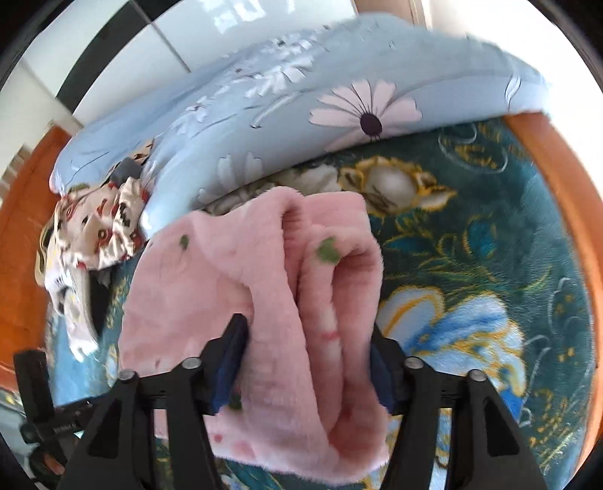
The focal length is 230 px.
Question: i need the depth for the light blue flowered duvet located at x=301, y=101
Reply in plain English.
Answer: Close to 252 mm.

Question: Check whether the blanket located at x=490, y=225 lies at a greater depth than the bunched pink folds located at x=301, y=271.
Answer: yes

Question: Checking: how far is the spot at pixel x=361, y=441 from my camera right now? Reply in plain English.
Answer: The camera is 86 mm from the spot at pixel x=361, y=441.

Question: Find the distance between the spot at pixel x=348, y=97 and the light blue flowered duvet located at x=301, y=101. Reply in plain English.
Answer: Approximately 65 mm.

